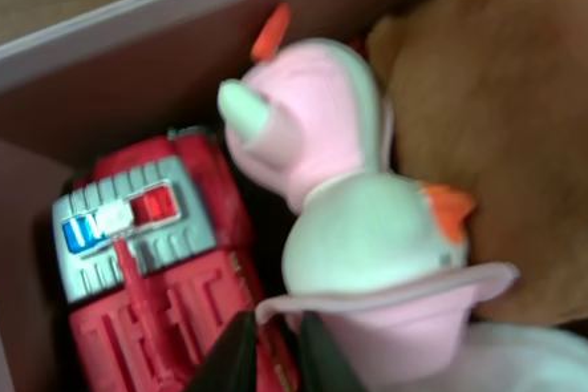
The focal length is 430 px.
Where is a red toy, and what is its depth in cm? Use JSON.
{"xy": [149, 328], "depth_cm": 10.6}
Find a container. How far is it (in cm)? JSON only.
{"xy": [7, 120], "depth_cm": 11.8}
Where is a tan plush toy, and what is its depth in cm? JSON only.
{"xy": [540, 102], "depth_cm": 10.5}
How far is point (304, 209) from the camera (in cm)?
11.7
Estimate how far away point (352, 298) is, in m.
0.097
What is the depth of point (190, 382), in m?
0.064
